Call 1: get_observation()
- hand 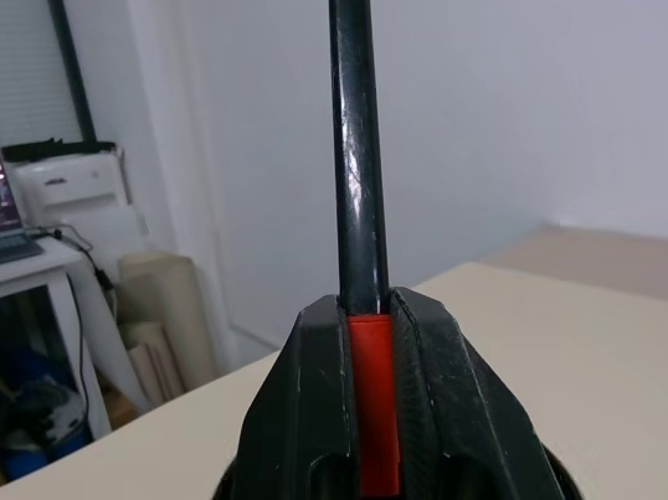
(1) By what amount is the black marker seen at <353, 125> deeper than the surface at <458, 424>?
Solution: 4.0 cm.
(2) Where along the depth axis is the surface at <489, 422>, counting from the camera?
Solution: 6.2 cm.
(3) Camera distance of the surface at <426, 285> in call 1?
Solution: 51.6 cm.
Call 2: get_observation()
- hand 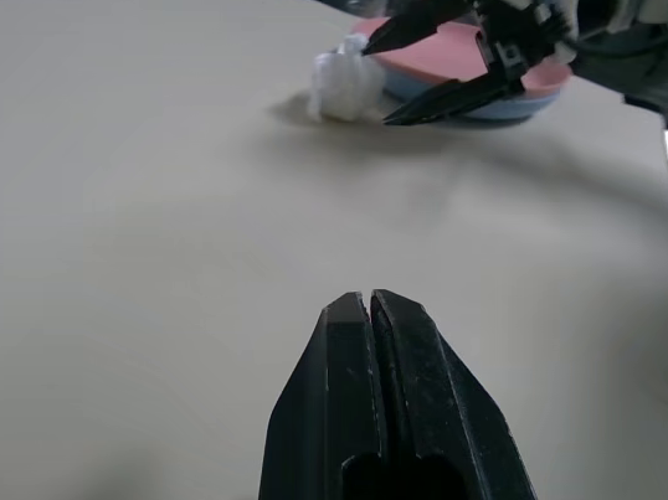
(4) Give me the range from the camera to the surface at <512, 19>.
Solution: 26.9 cm.
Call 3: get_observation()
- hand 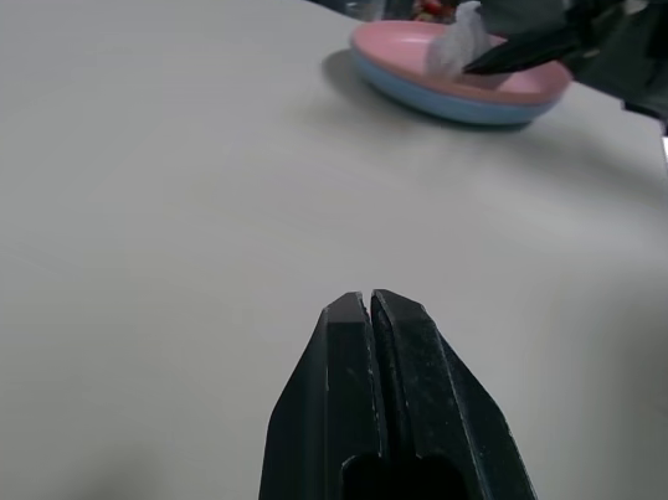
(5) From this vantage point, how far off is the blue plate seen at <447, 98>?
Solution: 36.4 cm.
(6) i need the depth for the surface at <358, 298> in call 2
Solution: 9.1 cm.
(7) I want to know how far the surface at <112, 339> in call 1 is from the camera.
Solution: 107.2 cm.
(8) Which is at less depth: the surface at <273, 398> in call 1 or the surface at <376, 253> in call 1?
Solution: The surface at <273, 398> in call 1.
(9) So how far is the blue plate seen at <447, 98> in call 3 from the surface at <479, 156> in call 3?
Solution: 5.7 cm.
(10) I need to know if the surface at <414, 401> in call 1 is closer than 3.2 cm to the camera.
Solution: No.
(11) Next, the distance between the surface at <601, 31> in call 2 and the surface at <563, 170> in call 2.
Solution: 8.9 cm.
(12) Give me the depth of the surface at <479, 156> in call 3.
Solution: 33.7 cm.
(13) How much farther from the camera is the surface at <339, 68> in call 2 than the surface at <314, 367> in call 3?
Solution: 24.8 cm.
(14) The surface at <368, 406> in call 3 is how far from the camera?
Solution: 6.3 cm.
